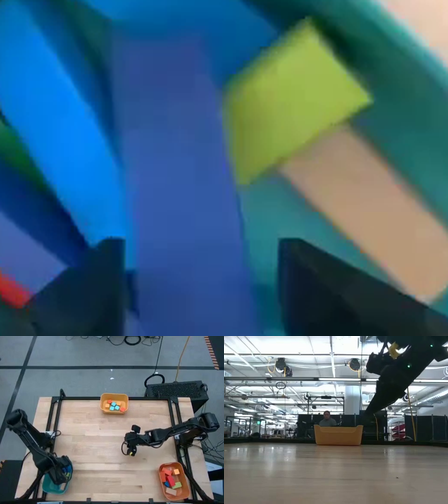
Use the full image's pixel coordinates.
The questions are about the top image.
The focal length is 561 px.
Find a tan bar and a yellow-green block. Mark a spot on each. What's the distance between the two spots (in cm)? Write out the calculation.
Tan bar: at (385, 219), depth ≈ 18.4 cm
Yellow-green block: at (295, 99), depth ≈ 13.0 cm
Offset in the image plane ≈ 5.5 cm
Depth offset = 18.4 − 13.0 = 5.4 cm
Distance = √(offset in the image plane² + depth offset²) = √(5.5² + 5.4²) = 7.7 cm
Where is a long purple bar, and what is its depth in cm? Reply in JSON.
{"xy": [183, 181], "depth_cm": 10.8}
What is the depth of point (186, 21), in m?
0.131
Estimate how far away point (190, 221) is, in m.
0.103
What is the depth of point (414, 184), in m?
0.185
